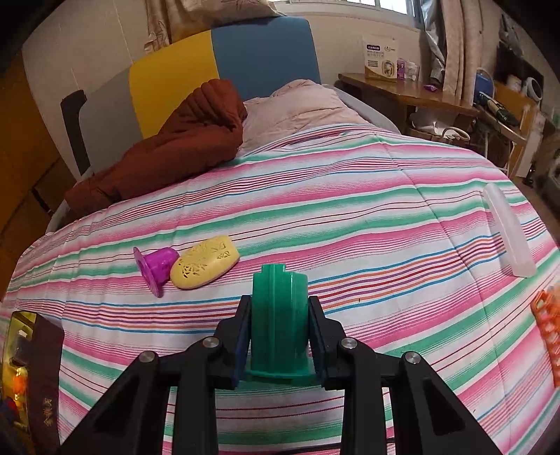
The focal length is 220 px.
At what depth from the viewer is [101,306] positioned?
197 millimetres

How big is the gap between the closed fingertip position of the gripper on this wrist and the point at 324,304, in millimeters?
61

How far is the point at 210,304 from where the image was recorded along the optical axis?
0.627 ft

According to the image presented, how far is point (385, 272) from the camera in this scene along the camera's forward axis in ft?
0.60

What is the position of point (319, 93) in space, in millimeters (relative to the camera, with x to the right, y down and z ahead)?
(109, -406, 470)

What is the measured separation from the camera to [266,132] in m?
0.44

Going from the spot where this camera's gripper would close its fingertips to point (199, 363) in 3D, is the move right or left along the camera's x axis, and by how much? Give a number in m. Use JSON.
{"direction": "left", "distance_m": 0.029}

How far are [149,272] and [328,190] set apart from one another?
22.5 centimetres

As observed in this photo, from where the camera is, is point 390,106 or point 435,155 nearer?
point 435,155

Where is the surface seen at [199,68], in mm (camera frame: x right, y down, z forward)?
(-289, -648, 553)

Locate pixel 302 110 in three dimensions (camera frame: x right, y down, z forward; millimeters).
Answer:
(55, -308, 423)

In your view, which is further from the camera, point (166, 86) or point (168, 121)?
point (166, 86)

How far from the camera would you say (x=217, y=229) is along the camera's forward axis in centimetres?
24.9

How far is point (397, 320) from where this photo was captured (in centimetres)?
15.3

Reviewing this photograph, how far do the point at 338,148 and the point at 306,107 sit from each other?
19.5cm

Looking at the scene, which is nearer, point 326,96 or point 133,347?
point 133,347

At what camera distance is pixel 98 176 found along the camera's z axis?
354 millimetres

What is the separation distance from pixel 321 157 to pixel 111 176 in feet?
1.35

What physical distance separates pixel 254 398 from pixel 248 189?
0.25 m

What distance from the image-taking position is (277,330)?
0.10m

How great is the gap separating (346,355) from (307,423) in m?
0.10

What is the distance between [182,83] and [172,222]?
0.69 metres

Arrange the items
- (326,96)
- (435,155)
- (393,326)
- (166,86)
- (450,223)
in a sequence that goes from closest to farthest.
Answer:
1. (393,326)
2. (450,223)
3. (435,155)
4. (326,96)
5. (166,86)

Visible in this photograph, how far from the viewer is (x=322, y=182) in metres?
0.27

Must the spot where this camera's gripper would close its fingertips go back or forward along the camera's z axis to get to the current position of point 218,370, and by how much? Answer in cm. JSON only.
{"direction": "back", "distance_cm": 6.3}

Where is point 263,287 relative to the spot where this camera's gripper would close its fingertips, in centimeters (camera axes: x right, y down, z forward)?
(-0.8, -1.6, -2.5)

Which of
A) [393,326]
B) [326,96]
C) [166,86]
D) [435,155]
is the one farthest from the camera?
[166,86]
